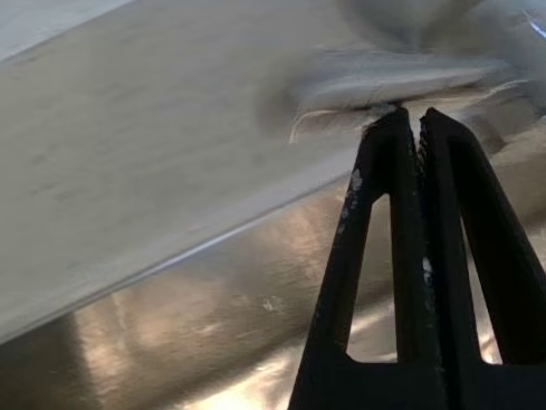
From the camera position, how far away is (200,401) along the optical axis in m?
0.45

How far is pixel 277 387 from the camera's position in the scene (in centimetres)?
45.3

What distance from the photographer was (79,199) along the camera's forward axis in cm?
28.2

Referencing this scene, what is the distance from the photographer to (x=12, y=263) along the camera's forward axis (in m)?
0.28

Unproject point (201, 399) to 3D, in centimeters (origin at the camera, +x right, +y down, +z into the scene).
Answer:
(-4.1, 11.6, 44.8)

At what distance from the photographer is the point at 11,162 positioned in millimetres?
293

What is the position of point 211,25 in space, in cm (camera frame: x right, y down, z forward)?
(-2.4, -7.3, 29.5)

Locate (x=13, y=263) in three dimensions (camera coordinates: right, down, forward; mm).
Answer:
(-93, 21, 277)

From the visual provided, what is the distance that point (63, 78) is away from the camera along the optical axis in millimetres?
301

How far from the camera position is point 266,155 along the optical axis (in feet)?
0.89

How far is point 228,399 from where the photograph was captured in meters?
0.45

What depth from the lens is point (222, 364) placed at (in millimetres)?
421
